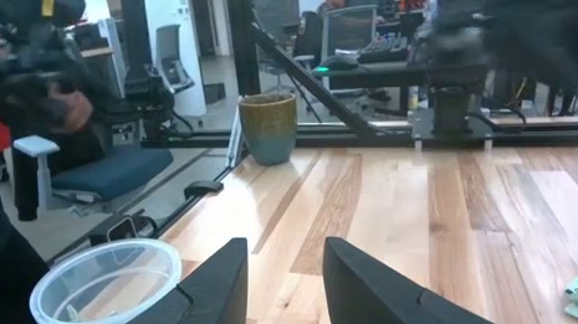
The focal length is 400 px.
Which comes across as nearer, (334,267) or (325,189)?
(334,267)

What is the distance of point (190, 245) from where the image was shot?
1.569 feet

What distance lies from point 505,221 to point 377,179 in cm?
18.8

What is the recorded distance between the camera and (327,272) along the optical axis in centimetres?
9.8

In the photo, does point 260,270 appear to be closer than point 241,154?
Yes

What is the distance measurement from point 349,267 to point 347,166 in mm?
607

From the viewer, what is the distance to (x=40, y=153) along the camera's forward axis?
1409mm

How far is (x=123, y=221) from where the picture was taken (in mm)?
438

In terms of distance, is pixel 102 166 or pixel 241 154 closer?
pixel 241 154

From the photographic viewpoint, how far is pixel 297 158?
74.8 centimetres

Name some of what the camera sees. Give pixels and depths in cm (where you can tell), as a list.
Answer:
- brown cup [271, 126]: 68.4 cm
- clear bin [107, 283]

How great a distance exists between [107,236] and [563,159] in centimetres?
64.4

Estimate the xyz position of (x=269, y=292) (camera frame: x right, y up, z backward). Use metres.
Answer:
(-0.020, -0.126, -0.383)

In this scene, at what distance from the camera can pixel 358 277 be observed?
79mm

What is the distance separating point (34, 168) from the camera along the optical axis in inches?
62.54

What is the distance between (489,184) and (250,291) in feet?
1.229

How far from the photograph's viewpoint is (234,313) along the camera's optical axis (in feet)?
0.256

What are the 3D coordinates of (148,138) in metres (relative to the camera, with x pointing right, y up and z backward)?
(-0.324, 0.054, -0.906)
